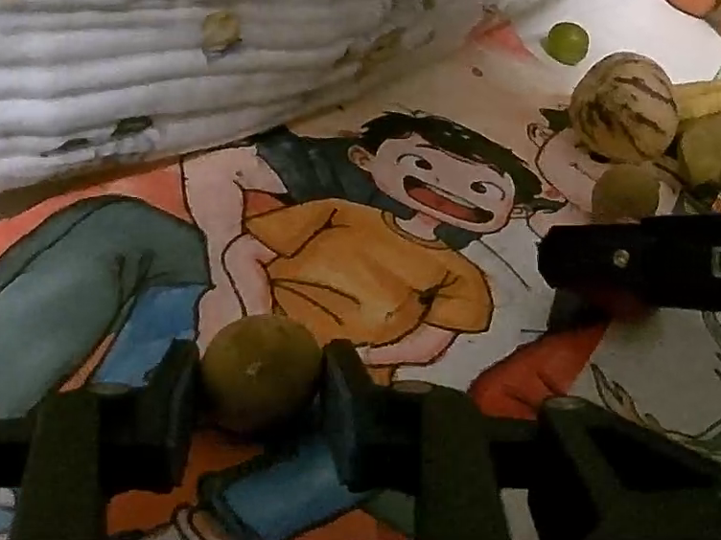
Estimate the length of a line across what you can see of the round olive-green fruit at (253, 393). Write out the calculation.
True size ≈ 2.7 cm
Edges: (243, 436), (274, 314)
Size in the image = √((274 - 243)² + (436 - 314)²) = 126 px
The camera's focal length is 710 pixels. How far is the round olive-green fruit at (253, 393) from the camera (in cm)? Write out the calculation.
Distance from the camera = focal length · true size / size in the image = 710 · 2.7 / 126 = 15.2 cm
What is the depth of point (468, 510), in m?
0.07
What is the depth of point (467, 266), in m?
0.23
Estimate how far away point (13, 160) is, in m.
0.18
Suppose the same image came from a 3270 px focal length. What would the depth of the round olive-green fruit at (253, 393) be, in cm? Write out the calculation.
Distance from the camera = focal length · true size / size in the image = 3270 · 2.7 / 126 = 70.1 cm
